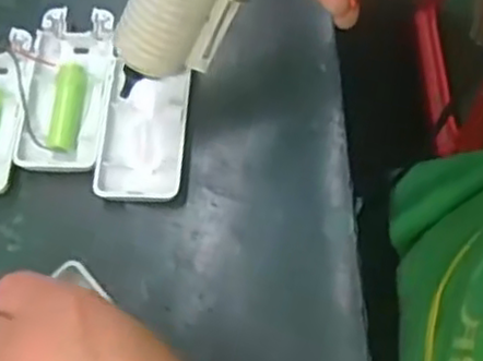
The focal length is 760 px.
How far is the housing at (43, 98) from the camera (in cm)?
43.0
